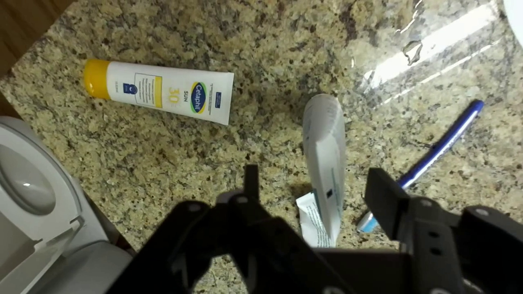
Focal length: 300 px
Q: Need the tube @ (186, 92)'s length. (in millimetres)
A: That's around 161 millimetres.
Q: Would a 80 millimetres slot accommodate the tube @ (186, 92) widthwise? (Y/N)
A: Y
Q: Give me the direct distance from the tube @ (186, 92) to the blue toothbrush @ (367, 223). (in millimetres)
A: Best guess: 258 millimetres.
